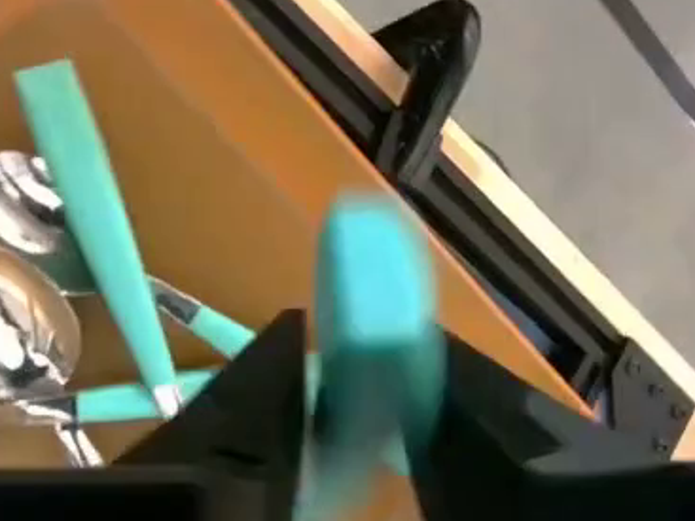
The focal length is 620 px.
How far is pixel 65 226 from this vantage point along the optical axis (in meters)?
0.19

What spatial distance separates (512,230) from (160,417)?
0.16 m

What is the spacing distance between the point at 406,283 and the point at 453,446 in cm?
2.1

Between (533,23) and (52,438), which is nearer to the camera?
(52,438)

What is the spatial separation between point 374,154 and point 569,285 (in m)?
0.12

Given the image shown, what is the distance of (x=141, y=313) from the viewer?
196 millimetres

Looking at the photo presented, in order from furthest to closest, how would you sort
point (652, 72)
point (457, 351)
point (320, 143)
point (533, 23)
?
point (652, 72)
point (533, 23)
point (320, 143)
point (457, 351)

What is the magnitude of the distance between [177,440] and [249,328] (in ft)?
0.57

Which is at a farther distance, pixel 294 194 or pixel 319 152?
pixel 294 194

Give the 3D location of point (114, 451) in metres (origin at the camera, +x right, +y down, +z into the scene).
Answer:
(-0.081, 0.066, 0.209)

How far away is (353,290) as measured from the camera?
3.14 inches

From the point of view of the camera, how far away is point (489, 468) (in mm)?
69

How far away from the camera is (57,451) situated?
203 mm

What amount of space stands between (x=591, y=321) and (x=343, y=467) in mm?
233

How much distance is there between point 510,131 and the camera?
137.3 cm

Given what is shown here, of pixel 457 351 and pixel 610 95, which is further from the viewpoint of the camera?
pixel 610 95

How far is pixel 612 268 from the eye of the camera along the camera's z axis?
5.000ft

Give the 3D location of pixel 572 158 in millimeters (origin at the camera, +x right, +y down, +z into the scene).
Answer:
(518, -238, 1457)

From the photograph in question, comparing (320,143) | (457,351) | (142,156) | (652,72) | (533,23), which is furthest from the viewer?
(652,72)

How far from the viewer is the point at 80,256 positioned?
0.19 m

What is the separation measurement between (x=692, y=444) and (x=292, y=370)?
12.71 inches

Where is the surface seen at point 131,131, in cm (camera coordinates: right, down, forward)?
(-7.7, -4.6, 21.2)

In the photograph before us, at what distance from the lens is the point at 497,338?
0.22m
